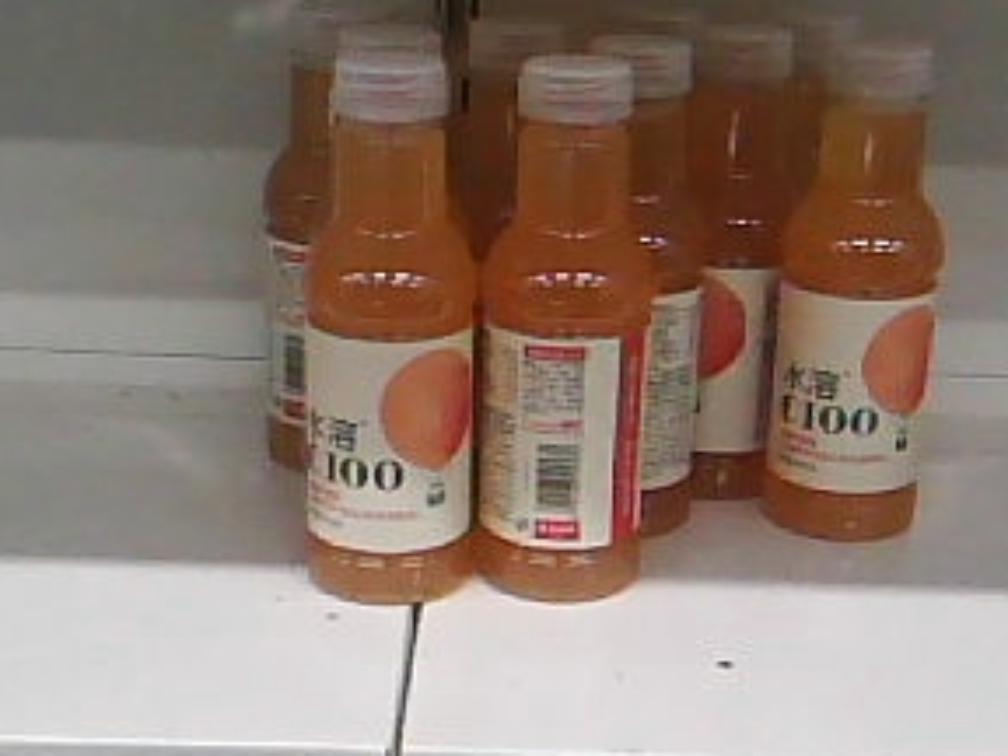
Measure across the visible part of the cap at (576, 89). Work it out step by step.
Physical size: about 3.7 cm
Edge pixels: (519, 89), (628, 89)
Size in pixels = 628 - 519 = 109 px
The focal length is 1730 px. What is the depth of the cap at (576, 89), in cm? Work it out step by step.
Distance = focal length * physical size / size in pixels = 1730 * 3.7 / 109 = 58.7 cm
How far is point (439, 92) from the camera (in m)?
0.591
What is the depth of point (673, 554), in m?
0.693
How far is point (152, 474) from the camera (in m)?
0.750
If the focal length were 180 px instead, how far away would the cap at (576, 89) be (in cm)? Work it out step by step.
Distance = focal length * physical size / size in pixels = 180 * 3.7 / 109 = 6.1 cm
